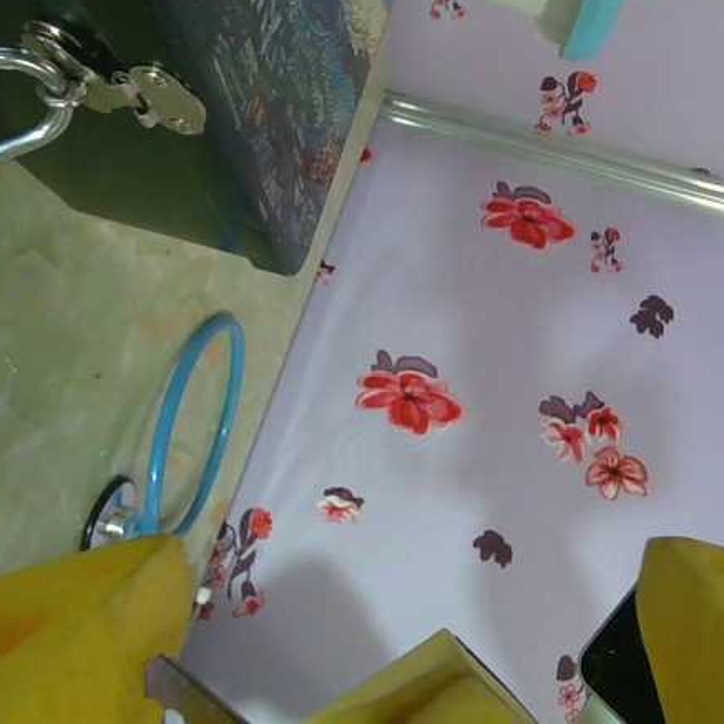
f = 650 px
[request] Estimate the distance from the camera to the metal hasp at (60, 92). Roughly is fine. Say it as you would aloud.
[reply] one hundred twenty-six millimetres
[request] Along the gripper frame's vertical axis, how far is the metal hasp at (60, 92) from where the gripper points? Roughly is fine. Say it as you would aloud.
[reply] up by fifty-one millimetres
[request] Quick one: is the metal hasp at (60, 92) leftward of the tool tip? Return a boolean.
[reply] true
